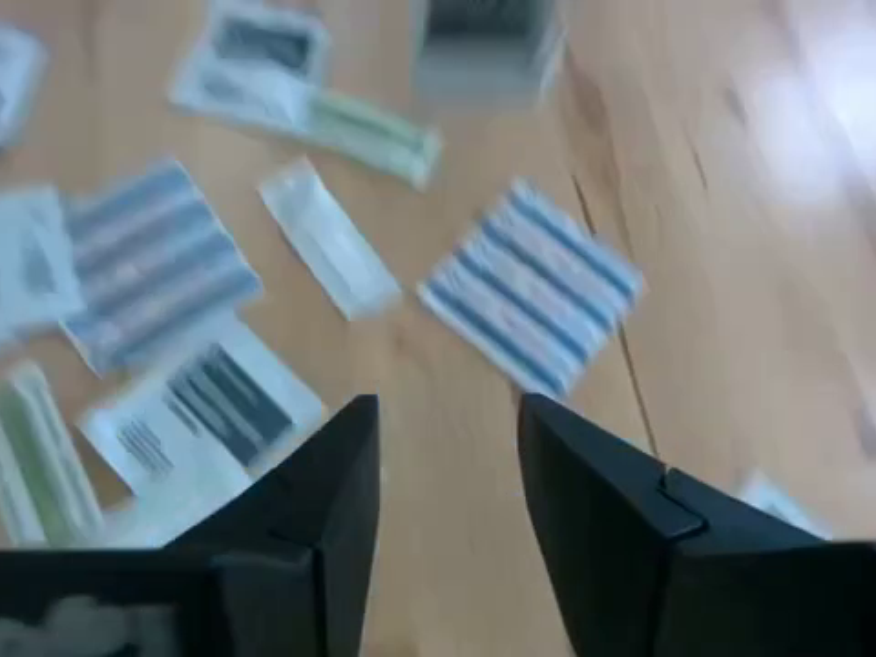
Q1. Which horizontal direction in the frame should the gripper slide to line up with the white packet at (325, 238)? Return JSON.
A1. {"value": "left"}

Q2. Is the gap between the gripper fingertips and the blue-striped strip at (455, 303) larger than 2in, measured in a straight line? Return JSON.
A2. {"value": true}

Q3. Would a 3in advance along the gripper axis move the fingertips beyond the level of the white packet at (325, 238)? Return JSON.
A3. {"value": false}

